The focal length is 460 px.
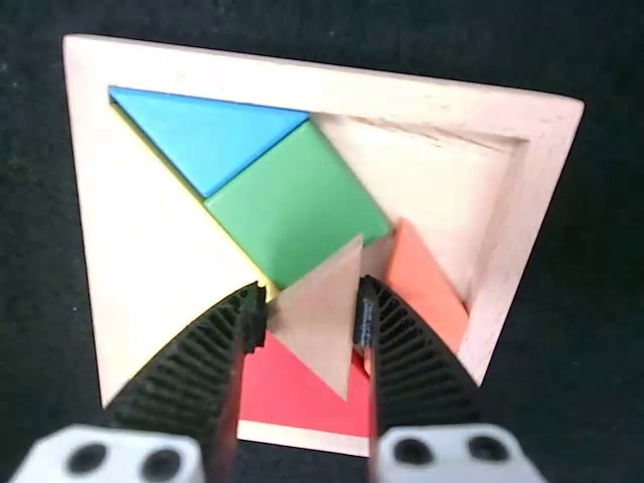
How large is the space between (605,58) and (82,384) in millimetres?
187

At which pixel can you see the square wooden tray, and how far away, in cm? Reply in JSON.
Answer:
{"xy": [322, 85], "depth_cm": 11.0}

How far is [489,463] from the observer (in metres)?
0.073

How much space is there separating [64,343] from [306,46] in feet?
0.409

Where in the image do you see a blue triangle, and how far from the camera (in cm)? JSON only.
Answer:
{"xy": [206, 132], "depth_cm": 11.5}

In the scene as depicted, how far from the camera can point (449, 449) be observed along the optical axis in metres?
0.075

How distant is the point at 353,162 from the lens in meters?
0.122

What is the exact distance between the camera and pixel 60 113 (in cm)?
12.5

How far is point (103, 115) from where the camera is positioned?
0.383 feet

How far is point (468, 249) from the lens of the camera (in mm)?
130

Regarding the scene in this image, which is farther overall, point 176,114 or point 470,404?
point 176,114

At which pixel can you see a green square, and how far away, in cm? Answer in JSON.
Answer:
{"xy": [297, 206], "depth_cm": 12.1}

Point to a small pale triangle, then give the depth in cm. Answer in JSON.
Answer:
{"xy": [320, 326], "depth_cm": 11.8}

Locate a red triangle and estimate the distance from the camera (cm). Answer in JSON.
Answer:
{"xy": [287, 386], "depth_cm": 14.7}

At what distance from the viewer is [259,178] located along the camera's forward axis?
0.388ft

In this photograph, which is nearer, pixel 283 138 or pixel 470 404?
pixel 470 404

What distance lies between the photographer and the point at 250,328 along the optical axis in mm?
110

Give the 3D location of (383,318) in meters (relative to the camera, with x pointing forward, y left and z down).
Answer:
(0.110, -0.016, 0.020)

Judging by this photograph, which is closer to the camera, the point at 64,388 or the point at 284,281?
the point at 284,281

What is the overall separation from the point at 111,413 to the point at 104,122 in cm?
7.2

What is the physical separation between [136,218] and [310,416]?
8.4cm

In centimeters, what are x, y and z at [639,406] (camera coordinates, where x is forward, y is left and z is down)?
(15.3, -10.9, 5.8)
